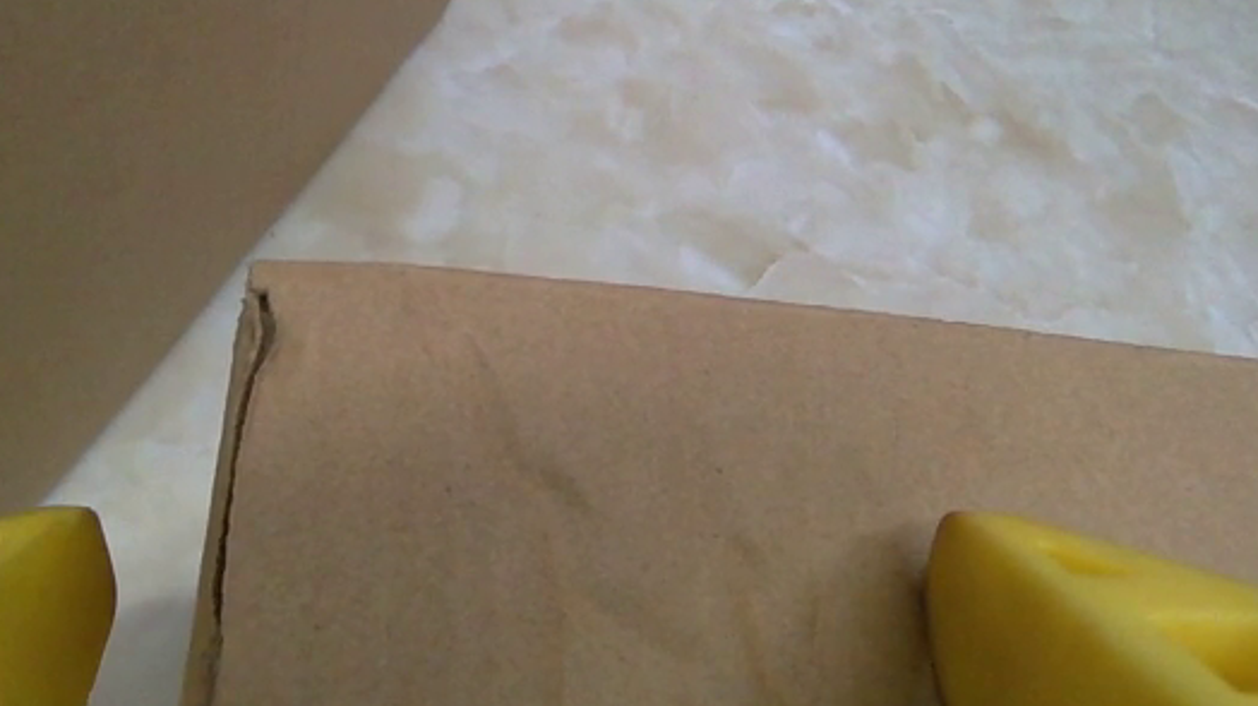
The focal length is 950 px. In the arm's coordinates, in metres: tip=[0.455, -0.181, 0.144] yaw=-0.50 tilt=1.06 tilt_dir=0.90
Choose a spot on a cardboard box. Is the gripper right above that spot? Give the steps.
Cardboard box: pixel (548, 531)
Spot straight below the gripper: (515, 561)
Error right in the image ≈ 0.001 m
Error up in the image ≈ 0.002 m
Image right, in the arm's axes = (cos(yaw), sin(yaw)) = (cos(-0.50), sin(-0.50)) = (0.878, -0.479)
Image up, in the arm's axes = (-sin(yaw), cos(yaw)) = (0.479, 0.878)
Move = error right × image right + error up × image up = 0.001 × (0.878, -0.479) + 0.002 × (0.479, 0.878) = (0.002, 0.001) m
New position = tip + move = (0.455, -0.181) + (0.002, 0.001) = (0.457, -0.180) m
Length of the move = √(0.002² + 0.001²) = 0.002 m
Lined up (within 0.02 m)? 0.002 < 0.02, so yes
